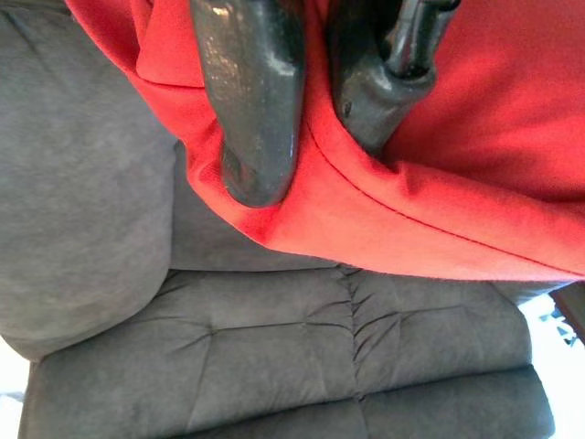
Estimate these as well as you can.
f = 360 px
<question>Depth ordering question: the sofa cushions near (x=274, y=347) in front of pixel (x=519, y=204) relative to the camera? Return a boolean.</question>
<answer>False</answer>
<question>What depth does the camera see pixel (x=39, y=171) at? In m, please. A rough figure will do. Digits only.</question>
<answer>0.33</answer>
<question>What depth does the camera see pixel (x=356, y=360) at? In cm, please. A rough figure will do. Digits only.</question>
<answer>94</answer>
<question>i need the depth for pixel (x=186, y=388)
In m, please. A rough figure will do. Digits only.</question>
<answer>0.74</answer>
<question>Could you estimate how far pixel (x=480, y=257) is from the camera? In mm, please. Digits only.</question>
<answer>80</answer>
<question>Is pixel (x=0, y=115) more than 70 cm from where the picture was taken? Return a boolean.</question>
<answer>False</answer>
